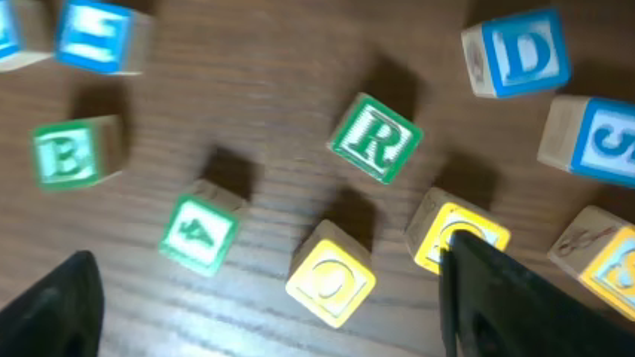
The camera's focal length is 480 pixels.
Query: Tap the blue-lettered cube at (603, 134) on its left side, camera view. Does the blue-lettered cube at (603, 134) end up closer or farther, relative to the green-R wooden cube at (375, 140)?
Result: farther
Query: If I put my fingers on the left side of the green-R wooden cube at (375, 140), from the camera's view, are they between the green-R wooden cube at (375, 140) and the blue-lettered cube at (603, 134)?
Result: no
